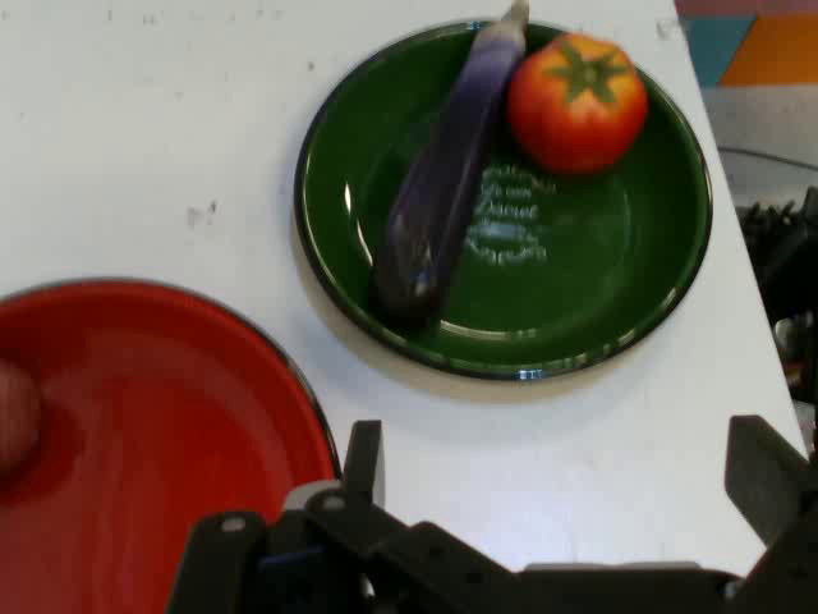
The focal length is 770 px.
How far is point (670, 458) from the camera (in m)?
0.39
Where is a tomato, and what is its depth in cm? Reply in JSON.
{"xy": [578, 96], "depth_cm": 40.6}
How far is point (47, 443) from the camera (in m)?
0.39
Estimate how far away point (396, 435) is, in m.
0.39
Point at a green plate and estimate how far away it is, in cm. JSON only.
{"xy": [575, 265], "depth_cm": 43.3}
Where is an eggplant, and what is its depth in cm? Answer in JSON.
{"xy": [432, 207], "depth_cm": 40.4}
